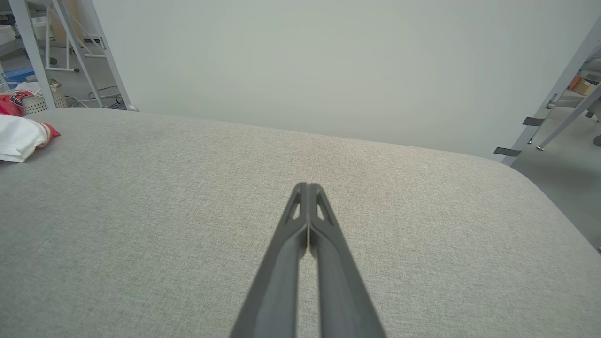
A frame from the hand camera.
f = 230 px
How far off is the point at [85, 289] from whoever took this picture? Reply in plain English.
About 198 mm from the camera.

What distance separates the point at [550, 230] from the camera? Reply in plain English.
Its depth is about 294 mm.

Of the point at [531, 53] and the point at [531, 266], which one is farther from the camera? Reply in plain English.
The point at [531, 53] is the more distant one.

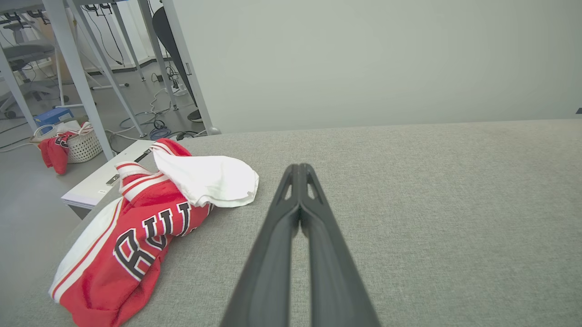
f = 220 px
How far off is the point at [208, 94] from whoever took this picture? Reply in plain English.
About 681 mm from the camera.

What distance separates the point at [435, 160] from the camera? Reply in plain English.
Its depth is about 334 mm.

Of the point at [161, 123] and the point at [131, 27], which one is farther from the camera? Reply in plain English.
The point at [131, 27] is the more distant one.

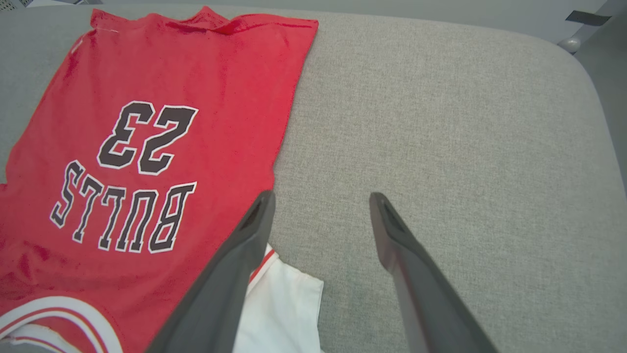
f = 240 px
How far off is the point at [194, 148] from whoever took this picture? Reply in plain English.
About 238 mm from the camera.

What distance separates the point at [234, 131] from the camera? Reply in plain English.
Its depth is about 241 mm.

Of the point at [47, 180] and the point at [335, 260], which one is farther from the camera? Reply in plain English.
The point at [47, 180] is the more distant one.

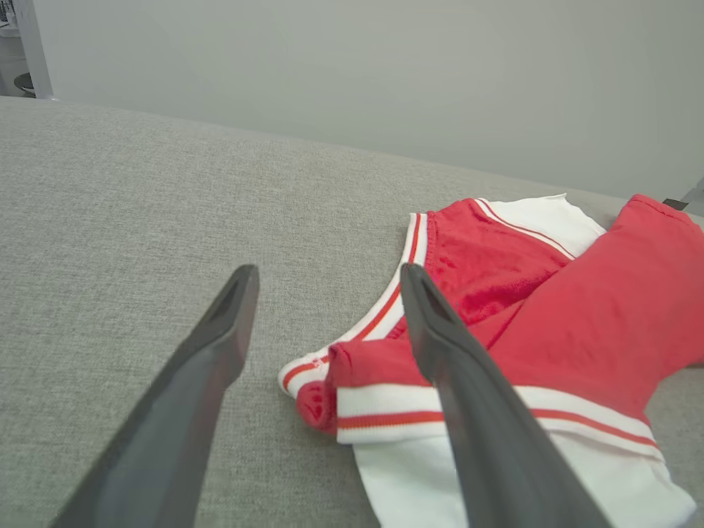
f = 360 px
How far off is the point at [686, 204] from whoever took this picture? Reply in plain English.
About 767 mm from the camera.

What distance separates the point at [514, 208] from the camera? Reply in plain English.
Its depth is about 321 mm.

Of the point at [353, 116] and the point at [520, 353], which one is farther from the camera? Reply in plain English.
The point at [353, 116] is the more distant one.

